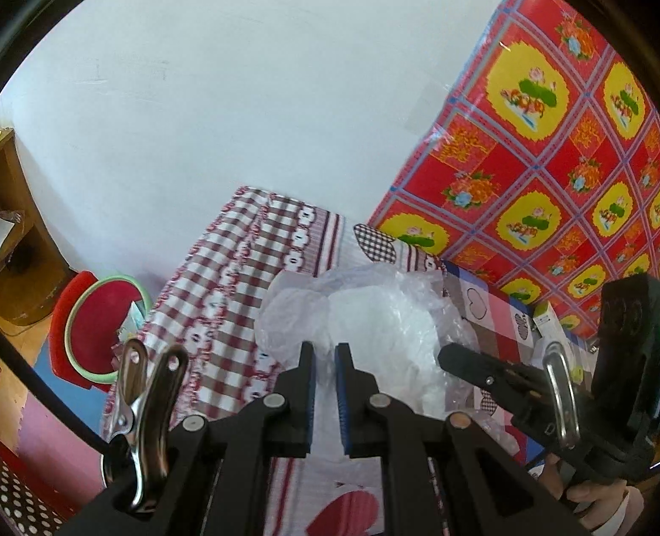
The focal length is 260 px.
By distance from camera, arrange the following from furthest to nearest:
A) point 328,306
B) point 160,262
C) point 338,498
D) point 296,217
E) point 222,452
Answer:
1. point 160,262
2. point 296,217
3. point 338,498
4. point 328,306
5. point 222,452

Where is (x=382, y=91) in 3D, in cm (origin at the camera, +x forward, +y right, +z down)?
(23.5, 5.9, -19.5)

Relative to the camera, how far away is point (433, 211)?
343mm

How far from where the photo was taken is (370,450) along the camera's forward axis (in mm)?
64

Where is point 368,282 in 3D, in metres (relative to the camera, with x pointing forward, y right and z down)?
(0.162, 0.024, 0.009)

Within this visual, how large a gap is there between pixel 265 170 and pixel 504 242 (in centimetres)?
38.9

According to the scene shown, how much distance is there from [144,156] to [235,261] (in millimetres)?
275

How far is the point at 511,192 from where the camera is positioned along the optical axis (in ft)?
0.937

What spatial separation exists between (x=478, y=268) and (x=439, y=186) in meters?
0.199

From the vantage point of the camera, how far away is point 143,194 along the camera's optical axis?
15.08 inches

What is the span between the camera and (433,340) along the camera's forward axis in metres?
0.155

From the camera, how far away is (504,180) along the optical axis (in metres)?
0.275

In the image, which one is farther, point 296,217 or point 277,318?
point 296,217

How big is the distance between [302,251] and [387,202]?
139 millimetres

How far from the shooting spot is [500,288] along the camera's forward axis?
0.447 m

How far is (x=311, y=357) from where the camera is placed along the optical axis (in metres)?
0.105

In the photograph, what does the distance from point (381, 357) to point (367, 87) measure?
267 mm

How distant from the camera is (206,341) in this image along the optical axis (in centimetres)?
21.2

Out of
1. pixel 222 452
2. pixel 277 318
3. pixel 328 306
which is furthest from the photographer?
pixel 328 306

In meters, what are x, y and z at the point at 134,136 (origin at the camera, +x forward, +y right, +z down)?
(0.290, -0.310, -0.219)

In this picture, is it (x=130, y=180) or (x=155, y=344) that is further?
(x=130, y=180)

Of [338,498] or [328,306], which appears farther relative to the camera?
[338,498]

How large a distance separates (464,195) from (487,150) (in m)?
0.077
